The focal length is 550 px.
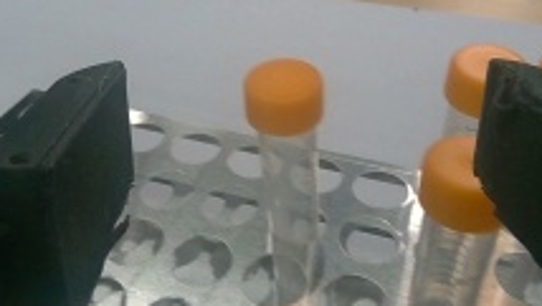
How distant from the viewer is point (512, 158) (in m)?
0.090

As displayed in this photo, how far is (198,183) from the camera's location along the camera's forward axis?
19.4 centimetres

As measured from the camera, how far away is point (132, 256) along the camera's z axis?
171 mm

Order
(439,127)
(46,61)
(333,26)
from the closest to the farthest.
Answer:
(439,127) < (46,61) < (333,26)

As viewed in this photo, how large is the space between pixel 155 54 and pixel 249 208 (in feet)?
0.804

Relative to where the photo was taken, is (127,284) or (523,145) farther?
(127,284)

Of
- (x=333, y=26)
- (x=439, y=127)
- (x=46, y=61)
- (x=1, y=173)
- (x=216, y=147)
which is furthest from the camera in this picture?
(x=333, y=26)

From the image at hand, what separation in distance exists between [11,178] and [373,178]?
14.8cm

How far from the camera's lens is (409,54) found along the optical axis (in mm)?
396

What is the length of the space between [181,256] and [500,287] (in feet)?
0.309

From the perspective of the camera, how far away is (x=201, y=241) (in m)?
0.175

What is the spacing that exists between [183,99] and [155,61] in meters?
0.054

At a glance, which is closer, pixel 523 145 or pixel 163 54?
pixel 523 145

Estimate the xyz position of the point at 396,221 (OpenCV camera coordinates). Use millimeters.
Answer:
(41, 22, 182)

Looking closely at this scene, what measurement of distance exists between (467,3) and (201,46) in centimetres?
25.4

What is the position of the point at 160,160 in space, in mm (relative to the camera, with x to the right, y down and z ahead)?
(-40, 3, 203)

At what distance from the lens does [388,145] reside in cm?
32.1

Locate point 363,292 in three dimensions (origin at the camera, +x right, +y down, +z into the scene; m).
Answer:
(0.026, 0.039, 0.162)

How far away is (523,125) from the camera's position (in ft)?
0.285

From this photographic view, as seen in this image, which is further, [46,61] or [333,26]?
[333,26]

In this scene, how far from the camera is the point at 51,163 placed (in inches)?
2.70

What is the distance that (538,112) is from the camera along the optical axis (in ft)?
0.273

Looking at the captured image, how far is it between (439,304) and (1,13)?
439 millimetres
